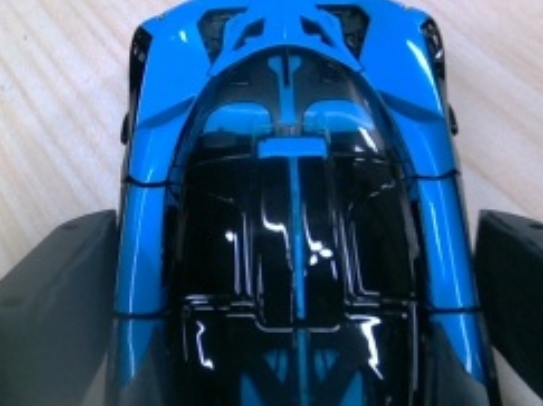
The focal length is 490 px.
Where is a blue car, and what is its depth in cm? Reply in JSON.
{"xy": [300, 360], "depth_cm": 6.5}
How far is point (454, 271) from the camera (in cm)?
7.6
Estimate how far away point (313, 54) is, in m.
0.09
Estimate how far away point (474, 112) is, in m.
0.12
